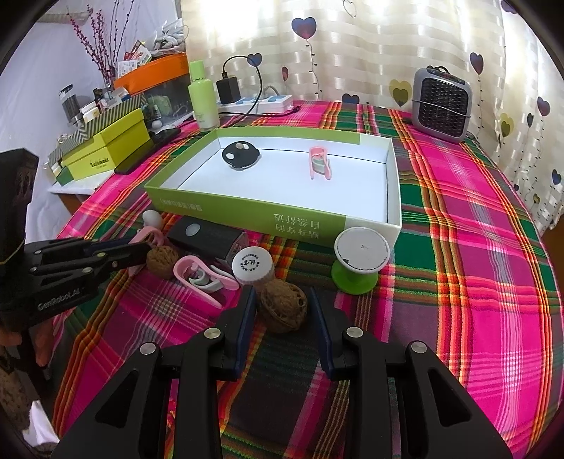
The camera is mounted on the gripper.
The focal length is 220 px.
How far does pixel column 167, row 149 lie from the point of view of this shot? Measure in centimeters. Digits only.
35.3
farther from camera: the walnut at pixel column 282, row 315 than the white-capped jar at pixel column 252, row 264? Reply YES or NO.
NO
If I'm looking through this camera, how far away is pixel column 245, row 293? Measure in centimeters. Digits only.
10.8
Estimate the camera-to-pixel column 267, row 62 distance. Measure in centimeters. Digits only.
46.2
